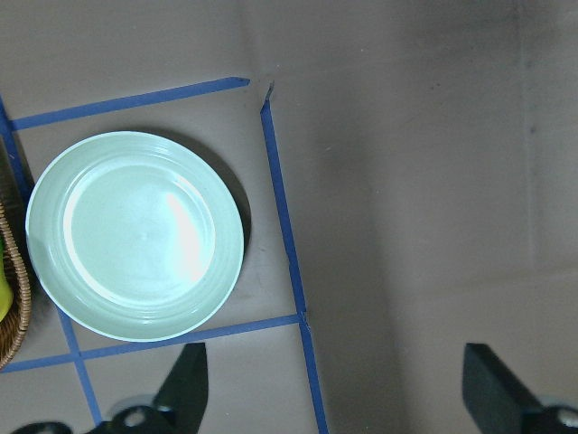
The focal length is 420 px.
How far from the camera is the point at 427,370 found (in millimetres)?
456

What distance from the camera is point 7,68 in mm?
372

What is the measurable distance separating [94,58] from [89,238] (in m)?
0.17

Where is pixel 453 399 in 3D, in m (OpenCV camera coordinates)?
(0.174, 0.202, 0.466)

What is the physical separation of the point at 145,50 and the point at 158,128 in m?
0.07

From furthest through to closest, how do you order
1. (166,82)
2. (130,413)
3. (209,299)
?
(209,299) → (166,82) → (130,413)

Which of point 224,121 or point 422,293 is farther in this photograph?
point 422,293

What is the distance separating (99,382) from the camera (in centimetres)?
45.0

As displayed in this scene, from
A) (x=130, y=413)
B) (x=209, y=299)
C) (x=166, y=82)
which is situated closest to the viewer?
(x=130, y=413)

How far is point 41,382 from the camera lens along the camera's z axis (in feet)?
1.47

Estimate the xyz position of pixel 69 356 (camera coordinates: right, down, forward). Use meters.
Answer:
(-0.239, 0.147, 0.442)

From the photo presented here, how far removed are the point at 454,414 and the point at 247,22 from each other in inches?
18.13

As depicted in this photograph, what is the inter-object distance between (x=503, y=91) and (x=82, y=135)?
1.277 feet

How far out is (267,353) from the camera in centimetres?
44.7

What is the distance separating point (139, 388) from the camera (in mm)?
452

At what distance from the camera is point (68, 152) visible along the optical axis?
37.1cm

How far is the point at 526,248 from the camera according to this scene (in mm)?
424

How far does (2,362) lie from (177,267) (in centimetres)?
18.0

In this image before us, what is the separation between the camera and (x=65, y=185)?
1.268 ft

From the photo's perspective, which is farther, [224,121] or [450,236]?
[450,236]

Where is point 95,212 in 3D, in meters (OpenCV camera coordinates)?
(-0.191, -0.004, 0.400)

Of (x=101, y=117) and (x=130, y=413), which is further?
(x=101, y=117)

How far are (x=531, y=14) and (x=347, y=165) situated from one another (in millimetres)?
208
